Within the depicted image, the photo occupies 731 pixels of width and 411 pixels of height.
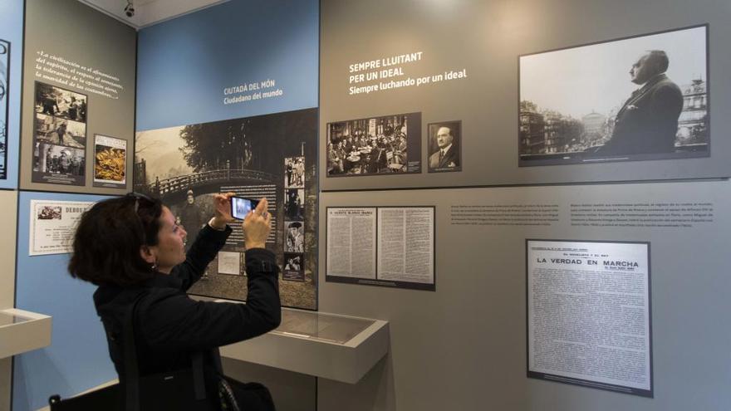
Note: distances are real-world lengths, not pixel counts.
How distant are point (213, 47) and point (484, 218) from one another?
2.46 meters

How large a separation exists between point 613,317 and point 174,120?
331 cm

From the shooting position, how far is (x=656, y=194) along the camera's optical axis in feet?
5.20

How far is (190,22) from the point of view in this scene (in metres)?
2.82

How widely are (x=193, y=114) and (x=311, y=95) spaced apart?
3.68ft

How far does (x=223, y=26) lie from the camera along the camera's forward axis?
2680 millimetres

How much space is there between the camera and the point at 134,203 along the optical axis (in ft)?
3.50

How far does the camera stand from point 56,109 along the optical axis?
2477 mm

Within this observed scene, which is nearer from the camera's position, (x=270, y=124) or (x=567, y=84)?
(x=567, y=84)

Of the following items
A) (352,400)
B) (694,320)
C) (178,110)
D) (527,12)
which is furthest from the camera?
(178,110)

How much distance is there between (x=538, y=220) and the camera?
70.0 inches

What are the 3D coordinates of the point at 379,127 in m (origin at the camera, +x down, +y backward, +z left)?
(-0.49, -2.12, -0.09)

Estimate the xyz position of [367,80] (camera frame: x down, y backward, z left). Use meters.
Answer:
(-0.81, -2.17, -0.01)

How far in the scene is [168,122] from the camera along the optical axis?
2.88 metres

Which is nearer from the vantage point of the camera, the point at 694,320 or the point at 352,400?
the point at 694,320

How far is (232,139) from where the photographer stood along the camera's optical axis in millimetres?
2611

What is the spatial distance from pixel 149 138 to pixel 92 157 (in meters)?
0.43

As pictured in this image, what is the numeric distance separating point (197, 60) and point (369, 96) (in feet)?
5.32

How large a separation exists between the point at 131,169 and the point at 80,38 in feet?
3.49

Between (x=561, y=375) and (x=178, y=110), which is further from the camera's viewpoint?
(x=178, y=110)

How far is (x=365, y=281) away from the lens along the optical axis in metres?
2.14

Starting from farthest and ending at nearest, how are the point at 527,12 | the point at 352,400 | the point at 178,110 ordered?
the point at 178,110
the point at 352,400
the point at 527,12

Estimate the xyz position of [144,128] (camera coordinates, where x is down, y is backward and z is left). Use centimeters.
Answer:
(-68, -299, 196)
